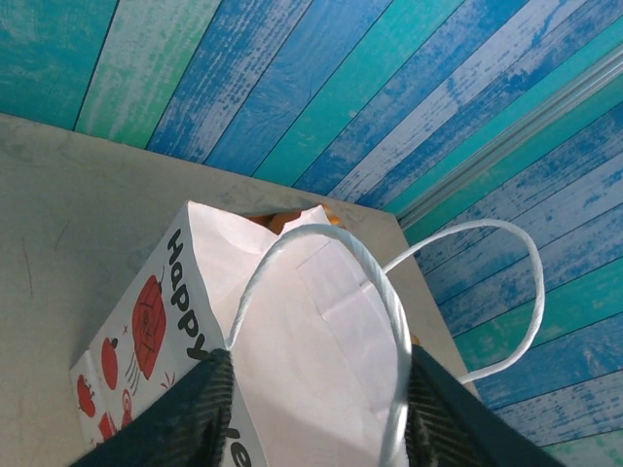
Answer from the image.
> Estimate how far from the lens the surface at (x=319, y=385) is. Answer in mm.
265 mm
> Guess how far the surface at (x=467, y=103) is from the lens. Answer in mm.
706 mm
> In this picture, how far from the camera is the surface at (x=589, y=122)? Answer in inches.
28.4 in
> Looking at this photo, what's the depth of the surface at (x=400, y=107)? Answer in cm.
66.4 cm
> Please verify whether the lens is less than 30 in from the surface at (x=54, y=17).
yes
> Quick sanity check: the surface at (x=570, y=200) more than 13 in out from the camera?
yes
